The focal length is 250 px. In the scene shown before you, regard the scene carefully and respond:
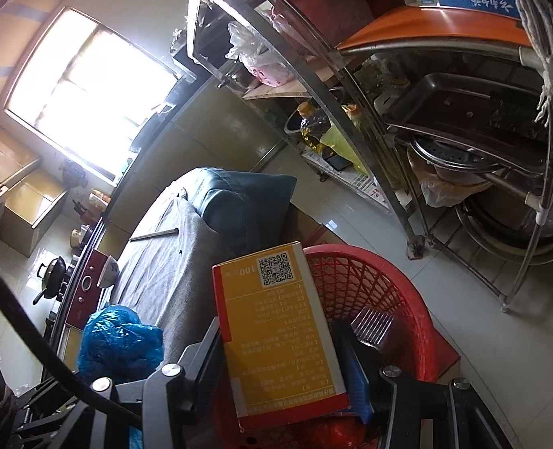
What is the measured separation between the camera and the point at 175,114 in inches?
55.06

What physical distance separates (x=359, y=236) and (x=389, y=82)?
0.564 meters

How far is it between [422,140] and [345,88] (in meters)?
0.153

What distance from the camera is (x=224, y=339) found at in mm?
96

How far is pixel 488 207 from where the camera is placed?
0.388m

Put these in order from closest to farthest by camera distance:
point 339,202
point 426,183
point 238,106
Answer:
point 426,183, point 339,202, point 238,106

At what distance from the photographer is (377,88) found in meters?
0.605

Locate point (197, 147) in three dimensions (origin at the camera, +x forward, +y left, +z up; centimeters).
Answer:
(152.7, 51.4, 51.9)

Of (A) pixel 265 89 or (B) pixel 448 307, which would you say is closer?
(B) pixel 448 307

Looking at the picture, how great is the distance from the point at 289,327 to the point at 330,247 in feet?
0.479

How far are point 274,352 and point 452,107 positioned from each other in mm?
473

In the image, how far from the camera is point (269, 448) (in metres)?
0.177

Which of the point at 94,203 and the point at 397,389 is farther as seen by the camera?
the point at 94,203

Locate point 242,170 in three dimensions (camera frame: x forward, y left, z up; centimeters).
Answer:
(168.9, 23.6, 37.9)

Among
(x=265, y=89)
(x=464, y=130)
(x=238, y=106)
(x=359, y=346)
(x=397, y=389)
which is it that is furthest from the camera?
(x=238, y=106)

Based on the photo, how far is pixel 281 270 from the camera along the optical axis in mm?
112

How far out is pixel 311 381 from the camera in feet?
0.269

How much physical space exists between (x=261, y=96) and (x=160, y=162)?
43.33 inches

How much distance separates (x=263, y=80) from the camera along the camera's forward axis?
569 millimetres

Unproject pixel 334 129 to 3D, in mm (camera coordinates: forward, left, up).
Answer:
(599, -147, 250)

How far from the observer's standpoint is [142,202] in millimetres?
1578

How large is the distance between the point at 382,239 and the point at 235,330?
81.6cm
